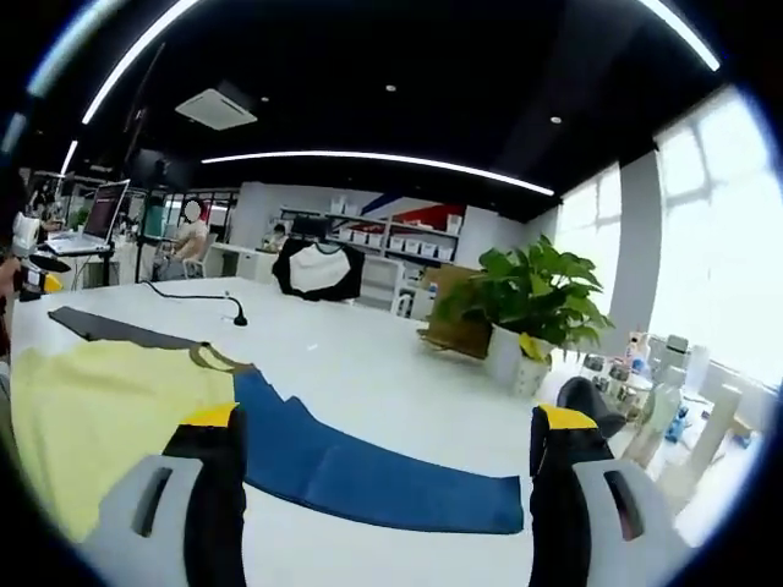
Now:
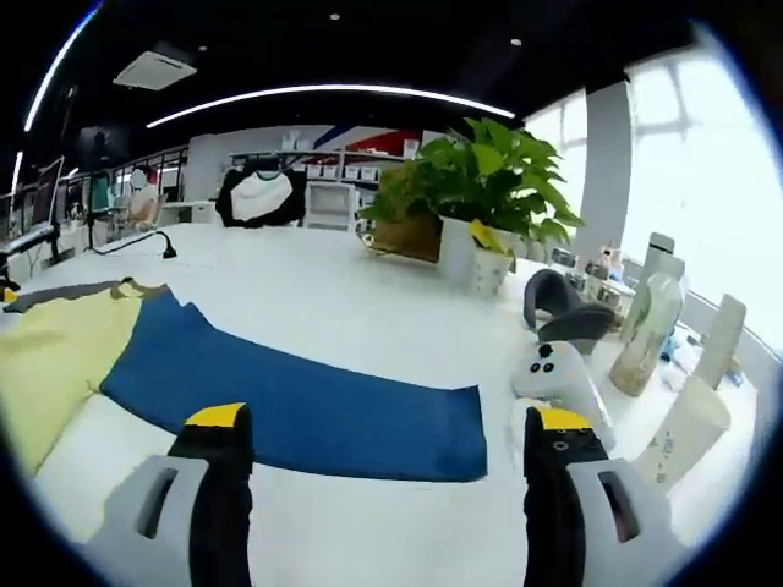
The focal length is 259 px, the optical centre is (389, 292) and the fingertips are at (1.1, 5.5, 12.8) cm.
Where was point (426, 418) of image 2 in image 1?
[474, 495]
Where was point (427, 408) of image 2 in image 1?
[476, 488]
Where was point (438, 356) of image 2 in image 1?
[489, 452]
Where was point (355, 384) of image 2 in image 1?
[420, 469]
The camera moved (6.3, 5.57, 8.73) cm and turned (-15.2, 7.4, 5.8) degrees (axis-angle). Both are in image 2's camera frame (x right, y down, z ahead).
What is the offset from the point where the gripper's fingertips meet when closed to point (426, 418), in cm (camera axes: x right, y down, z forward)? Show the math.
In image 1: (474, 495)
Lens distortion: too large to triangulate
Estimated depth: about 17.1 cm
Right of the camera: about 2.7 cm
Down from the camera: about 9.2 cm
Offset = (right, down, depth) - fingertips = (2.7, 9.2, 17.1) - (1.1, 5.5, 12.8) = (1.6, 3.7, 4.3) cm
Would the fingertips close on that exact spot? no
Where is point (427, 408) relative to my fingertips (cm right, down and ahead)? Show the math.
In image 1: (476, 488)
Lens distortion: too large to triangulate
Estimated depth: about 18.1 cm
Right of the camera: about 2.9 cm
Down from the camera: about 8.8 cm
Offset = (right, down, depth) - fingertips = (2.9, 8.8, 18.1) - (1.1, 5.5, 12.8) = (1.8, 3.3, 5.3) cm
Would the fingertips close on that exact spot? no
